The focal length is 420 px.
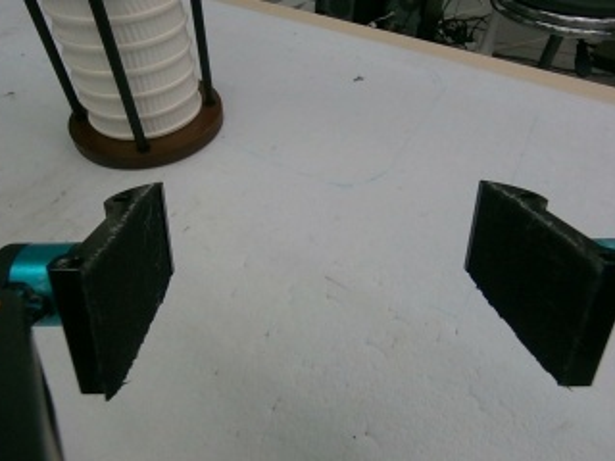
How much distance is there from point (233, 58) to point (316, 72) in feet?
0.255

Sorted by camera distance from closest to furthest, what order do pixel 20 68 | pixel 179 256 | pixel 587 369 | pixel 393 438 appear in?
pixel 587 369, pixel 393 438, pixel 179 256, pixel 20 68

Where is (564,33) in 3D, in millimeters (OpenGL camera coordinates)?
(494, 381, -826)

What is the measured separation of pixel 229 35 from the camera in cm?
40.5

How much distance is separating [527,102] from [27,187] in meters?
0.364

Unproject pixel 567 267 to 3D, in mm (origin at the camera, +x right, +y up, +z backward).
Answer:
(49, -7, -81)

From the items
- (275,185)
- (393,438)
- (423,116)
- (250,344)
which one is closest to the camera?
(393,438)

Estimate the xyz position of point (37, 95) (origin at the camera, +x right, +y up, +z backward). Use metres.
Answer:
(-0.217, 0.109, -0.323)

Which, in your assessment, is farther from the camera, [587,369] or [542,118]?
[542,118]

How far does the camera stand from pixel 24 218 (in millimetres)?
233

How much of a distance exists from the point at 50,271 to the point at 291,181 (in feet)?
0.663

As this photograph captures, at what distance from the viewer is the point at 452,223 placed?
0.797 feet

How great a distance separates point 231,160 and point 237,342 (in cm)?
13.2

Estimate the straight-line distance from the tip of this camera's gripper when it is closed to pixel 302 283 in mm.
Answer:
101

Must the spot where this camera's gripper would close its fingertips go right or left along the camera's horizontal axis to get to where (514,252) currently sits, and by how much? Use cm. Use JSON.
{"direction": "right", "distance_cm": 4.3}

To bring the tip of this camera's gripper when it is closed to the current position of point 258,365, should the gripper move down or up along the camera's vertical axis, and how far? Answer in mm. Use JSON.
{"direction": "down", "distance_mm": 53}

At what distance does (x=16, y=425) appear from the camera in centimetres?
4.4

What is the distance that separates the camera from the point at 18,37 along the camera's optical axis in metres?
0.394

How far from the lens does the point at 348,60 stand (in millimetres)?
373

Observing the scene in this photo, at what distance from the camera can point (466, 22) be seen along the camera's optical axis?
1.834 m

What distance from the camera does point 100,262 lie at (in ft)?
0.235

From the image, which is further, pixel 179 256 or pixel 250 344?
pixel 179 256

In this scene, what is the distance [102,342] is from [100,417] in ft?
0.380

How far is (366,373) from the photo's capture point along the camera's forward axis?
0.595ft

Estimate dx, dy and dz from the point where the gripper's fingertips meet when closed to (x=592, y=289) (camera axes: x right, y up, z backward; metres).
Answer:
(0.047, -0.004, 0.038)

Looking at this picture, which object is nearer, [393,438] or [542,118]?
[393,438]

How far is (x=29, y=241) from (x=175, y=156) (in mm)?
98
